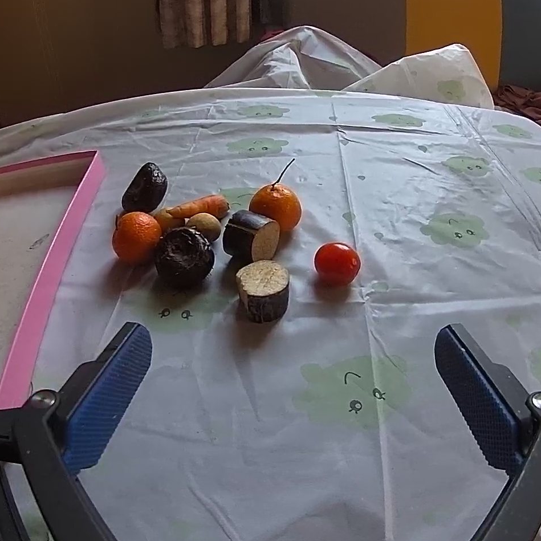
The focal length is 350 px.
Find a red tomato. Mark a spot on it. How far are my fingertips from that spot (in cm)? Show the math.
Where the fingertips would meet: at (295, 320), depth ≈ 12.9 cm
Red tomato: at (338, 264), depth ≈ 22.5 cm
Forward = object depth - fingertip depth = 22.5 - 12.9 = 9.6 cm
Right of the fingertips ≈ 2.8 cm
Down from the fingertips ≈ -1.0 cm
Distance = sqrt(forward^2 + right^2 + down^2) = sqrt(9.6^2 + 2.8^2 + (-1.0)^2) = 10.0 cm
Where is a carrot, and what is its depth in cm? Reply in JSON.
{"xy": [214, 204], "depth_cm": 27.8}
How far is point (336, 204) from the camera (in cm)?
30.4
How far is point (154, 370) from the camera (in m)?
0.181
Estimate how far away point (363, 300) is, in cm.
22.4
